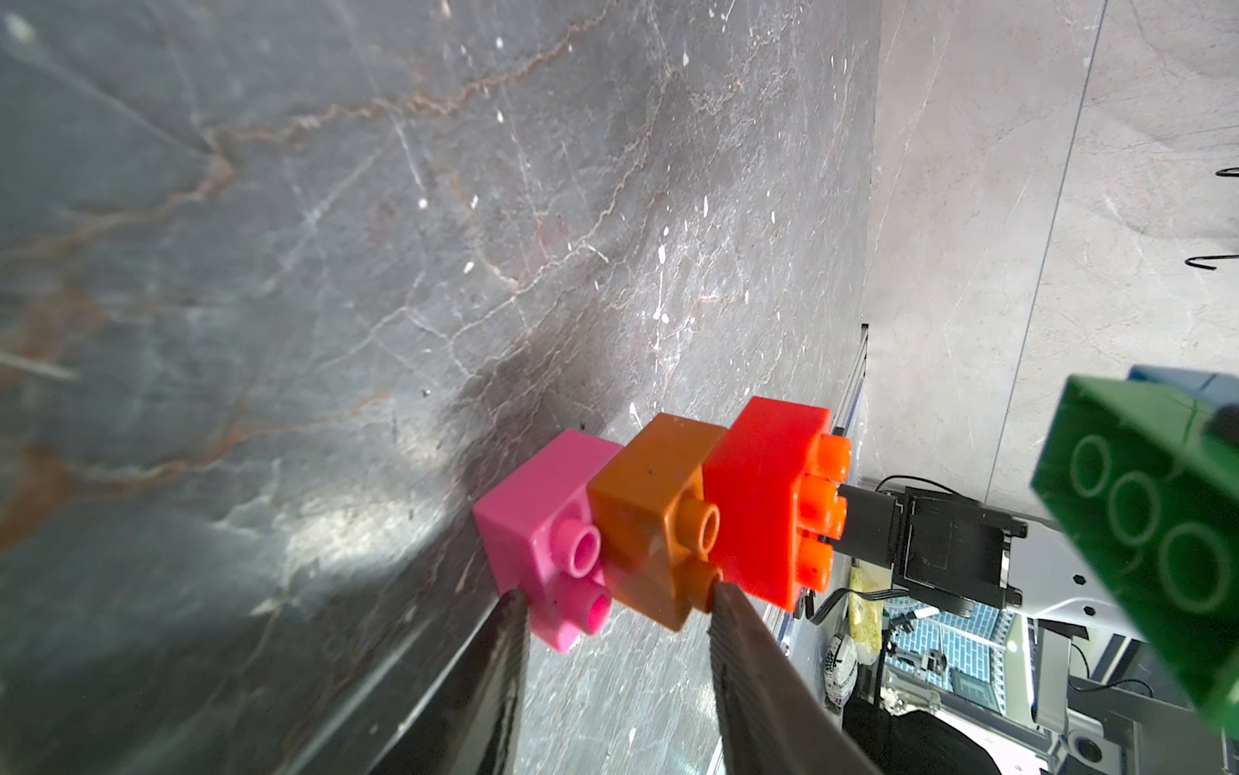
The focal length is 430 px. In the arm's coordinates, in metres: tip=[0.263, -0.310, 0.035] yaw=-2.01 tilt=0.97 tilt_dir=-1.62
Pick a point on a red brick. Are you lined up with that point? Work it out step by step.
Red brick: pixel (758, 484)
Going straight down, the gripper lands at: (618, 615)
Offset right in the picture ≈ 0.008 m
Offset up in the picture ≈ 0.032 m
Picture right, in the arm's axes = (cos(yaw), sin(yaw)) = (cos(-2.01), sin(-2.01)) = (-0.425, -0.905)
Picture up, in the arm's axes = (-sin(yaw), cos(yaw)) = (0.905, -0.425)
Move = offset right · picture right + offset up · picture up = 0.008 · (-0.425, -0.905) + 0.032 · (0.905, -0.425) = (0.026, -0.021) m
Goal = tip + move = (0.263, -0.310) + (0.026, -0.021) = (0.289, -0.331) m
Length of the move = √(0.026² + (-0.021)²) = 0.033 m
Lined up (within 0.02 m)? 0.033 ≥ 0.02, so no
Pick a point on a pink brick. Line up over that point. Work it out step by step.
Pink brick: pixel (529, 516)
Going straight down, the gripper lands at: (618, 615)
Offset right in the picture ≈ -0.018 m
Offset up in the picture ≈ 0.027 m
Picture right, in the arm's axes = (cos(yaw), sin(yaw)) = (cos(-2.01), sin(-2.01)) = (-0.425, -0.905)
Picture up, in the arm's axes = (-sin(yaw), cos(yaw)) = (0.905, -0.425)
Move = offset right · picture right + offset up · picture up = -0.018 · (-0.425, -0.905) + 0.027 · (0.905, -0.425) = (0.032, 0.005) m
Goal = tip + move = (0.263, -0.310) + (0.032, 0.005) = (0.295, -0.305) m
Length of the move = √(0.032² + 0.005²) = 0.032 m
Lined up before the move (within 0.02 m)? 0.032 ≥ 0.02, so no
